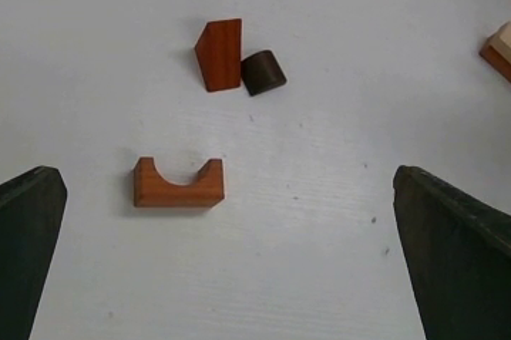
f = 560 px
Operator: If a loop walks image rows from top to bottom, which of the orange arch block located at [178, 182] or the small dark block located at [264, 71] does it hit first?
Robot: the small dark block
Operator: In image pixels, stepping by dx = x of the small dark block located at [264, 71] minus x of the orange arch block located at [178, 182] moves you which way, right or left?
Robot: right
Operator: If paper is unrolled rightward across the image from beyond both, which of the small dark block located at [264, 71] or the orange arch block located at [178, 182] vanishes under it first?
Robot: the orange arch block
